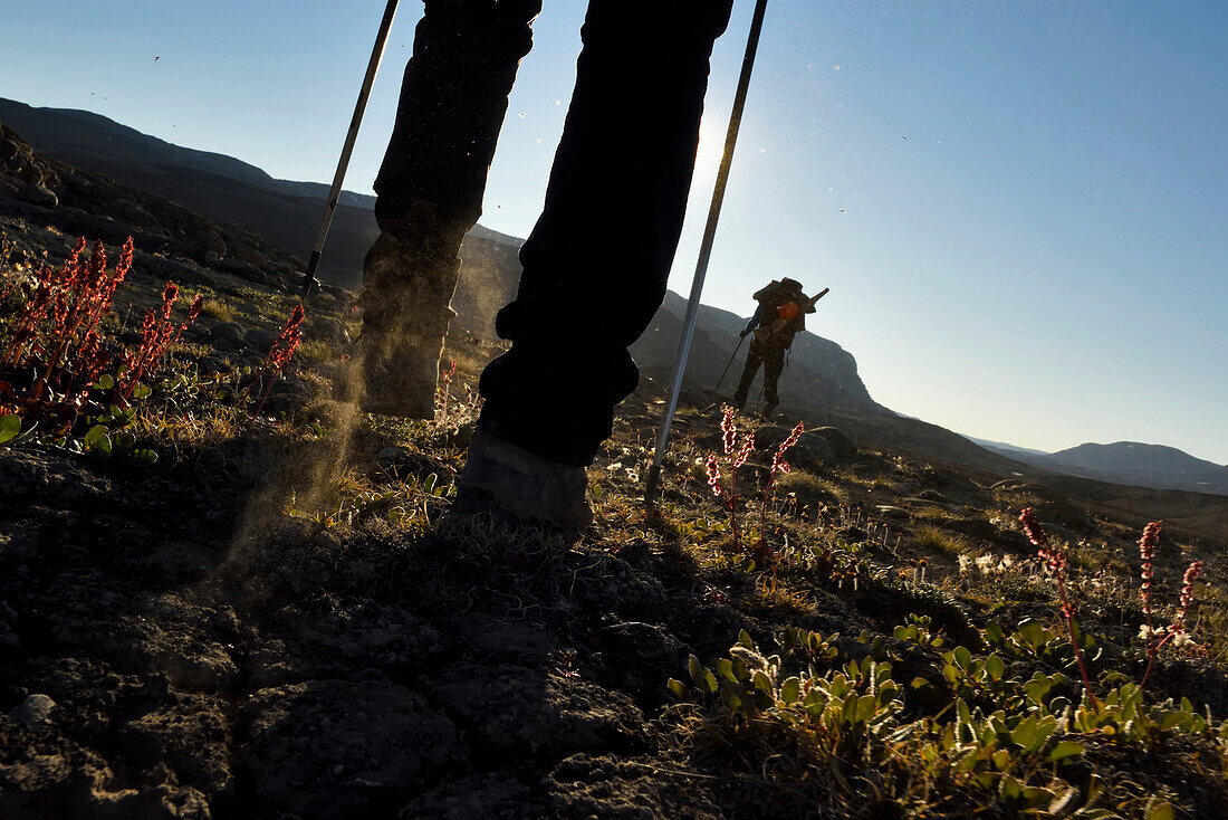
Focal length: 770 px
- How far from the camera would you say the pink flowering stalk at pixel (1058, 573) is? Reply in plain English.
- From the viewpoint of this photo, the pink flowering stalk at pixel (1058, 573) is 23.3 in away.
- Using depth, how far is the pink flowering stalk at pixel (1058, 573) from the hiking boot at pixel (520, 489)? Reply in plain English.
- The Euclidean distance from the pink flowering stalk at pixel (1058, 573) to the hiking boot at pixel (520, 489) measures 16.7 in.
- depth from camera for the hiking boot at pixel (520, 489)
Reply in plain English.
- Along the camera's viewing axis, the hiking boot at pixel (520, 489) is 25.0 in out.
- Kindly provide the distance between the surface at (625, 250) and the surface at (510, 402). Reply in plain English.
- The vector from the surface at (625, 250) to the surface at (510, 402) has a length of 6.0 in.
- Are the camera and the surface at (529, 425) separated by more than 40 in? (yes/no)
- no
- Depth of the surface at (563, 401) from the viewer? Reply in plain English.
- Measured from the camera, the surface at (563, 401) is 24.3 in away.
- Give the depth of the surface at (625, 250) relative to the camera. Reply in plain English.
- Looking through the camera, the surface at (625, 250) is about 24.0 in away.
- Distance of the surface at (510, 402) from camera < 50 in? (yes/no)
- yes
